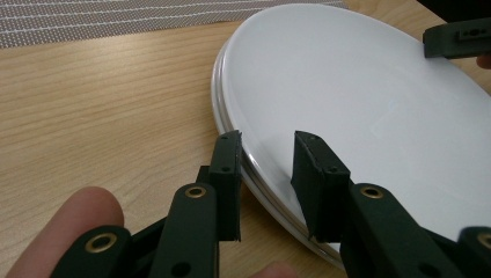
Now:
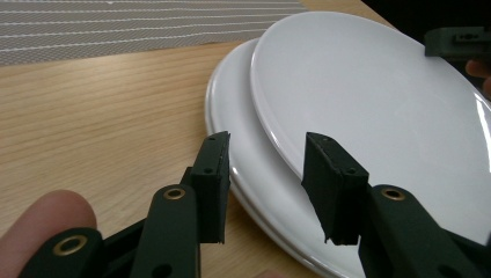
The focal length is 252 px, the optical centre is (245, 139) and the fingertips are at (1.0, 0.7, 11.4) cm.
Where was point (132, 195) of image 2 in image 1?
[134, 179]
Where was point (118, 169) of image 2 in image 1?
[121, 153]
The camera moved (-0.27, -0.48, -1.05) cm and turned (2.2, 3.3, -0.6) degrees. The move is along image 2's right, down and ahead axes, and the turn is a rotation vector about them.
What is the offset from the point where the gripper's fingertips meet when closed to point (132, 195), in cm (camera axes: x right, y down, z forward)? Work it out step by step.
Match in image 1: (134, 179)
Lens distortion: small
With the camera's turn undone = (134, 179) rotated by (-2.2, -3.3, 0.6) degrees = (115, 189)
Parallax in x = 115 − 132 = -17 px
Pixels from centre = 115 − 245 = -130 px
Depth = (focal length × move right − pixels from centre × move ahead) / parallax = (252 × (-0.27) − (-130) × (-1.05)) / (-17) = (-68.04 − 136.5) / (-17) = -204.54 / (-17) = 12.0 cm
Right of the camera = (x − centre x) × depth / focal length = (132 − 245) × 12.0 / 252 = -5.4 cm
Down from the camera = (y − centre y) × depth / focal length = (195 − 139) × 12.0 / 252 = 2.7 cm
From the fingertips = (right, down, depth) − fingertips = (-5.4, 2.7, 12.0) − (1.0, 0.7, 11.4) = (-6.4, 2.0, 0.6) cm
If I closed now, would that point be between the fingertips? no
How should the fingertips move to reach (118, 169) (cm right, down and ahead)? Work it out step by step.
Match in image 1: (121, 153)
Lens distortion: small
With the camera's turn undone = (121, 153) rotated by (-2.2, -3.3, 0.6) degrees = (102, 162)
Parallax in x = 102 − 118 = -16 px
Pixels from centre = 102 − 245 = -143 px
Depth = (focal length × move right − pixels from centre × move ahead) / parallax = (252 × (-0.27) − (-143) × (-1.05)) / (-16) = (-68.04 − 150.15) / (-16) = -218.19 / (-16) = 13.6 cm
Right of the camera = (x − centre x) × depth / focal length = (118 − 245) × 13.6 / 252 = -6.9 cm
Down from the camera = (y − centre y) × depth / focal length = (169 − 139) × 13.6 / 252 = 1.6 cm
From the fingertips = (right, down, depth) − fingertips = (-6.9, 1.6, 13.6) − (1.0, 0.7, 11.4) = (-7.9, 0.9, 2.2) cm
If I closed now, would that point be between the fingertips? no
